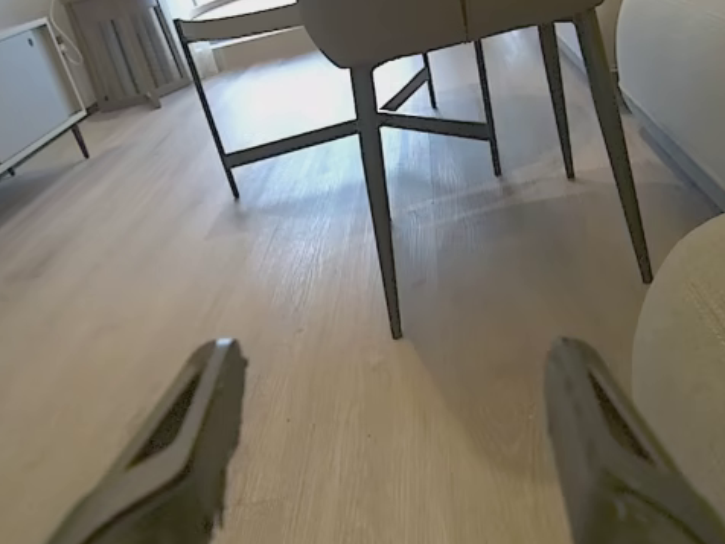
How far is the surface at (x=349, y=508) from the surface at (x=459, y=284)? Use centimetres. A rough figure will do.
About 48 centimetres apart.
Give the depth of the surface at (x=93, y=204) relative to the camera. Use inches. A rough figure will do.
The surface at (x=93, y=204) sits about 88 inches away.
